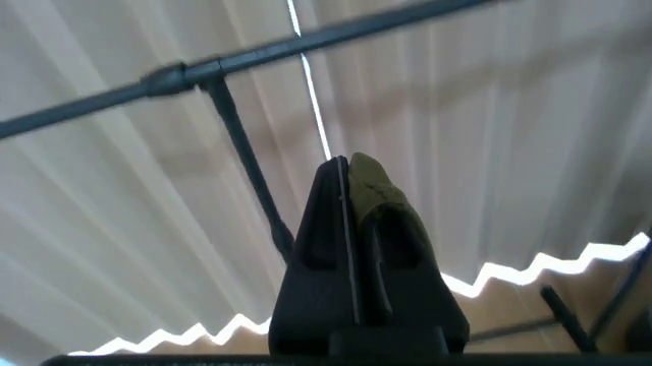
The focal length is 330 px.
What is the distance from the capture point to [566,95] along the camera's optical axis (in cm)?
67.6

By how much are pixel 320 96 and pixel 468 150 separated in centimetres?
36.5

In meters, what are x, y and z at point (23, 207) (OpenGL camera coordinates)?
(-0.688, -0.059, -0.744)

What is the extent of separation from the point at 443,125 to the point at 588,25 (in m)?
0.297

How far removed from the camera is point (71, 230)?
31.66 inches

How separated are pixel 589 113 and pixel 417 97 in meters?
0.399

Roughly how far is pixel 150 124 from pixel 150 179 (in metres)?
0.148

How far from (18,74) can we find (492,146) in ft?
3.104

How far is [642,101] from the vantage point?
0.704m

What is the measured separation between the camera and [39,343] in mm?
1128

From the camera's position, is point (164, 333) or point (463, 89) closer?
point (463, 89)

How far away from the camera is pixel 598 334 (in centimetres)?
96.5

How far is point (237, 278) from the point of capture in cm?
100.5

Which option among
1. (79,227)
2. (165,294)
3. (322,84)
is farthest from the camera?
(165,294)

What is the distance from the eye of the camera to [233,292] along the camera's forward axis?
3.461ft

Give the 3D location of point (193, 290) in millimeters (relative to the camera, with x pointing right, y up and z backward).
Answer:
(-412, -341, -1031)

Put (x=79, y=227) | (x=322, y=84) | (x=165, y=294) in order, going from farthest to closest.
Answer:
(x=165, y=294)
(x=79, y=227)
(x=322, y=84)

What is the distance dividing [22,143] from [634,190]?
4.857 ft

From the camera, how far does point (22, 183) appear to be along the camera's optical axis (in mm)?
702

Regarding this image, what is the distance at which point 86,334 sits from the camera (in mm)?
1131

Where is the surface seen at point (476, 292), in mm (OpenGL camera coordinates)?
(546, -394, -1168)

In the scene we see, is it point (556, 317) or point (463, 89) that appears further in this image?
point (556, 317)

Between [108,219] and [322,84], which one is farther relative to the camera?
[108,219]
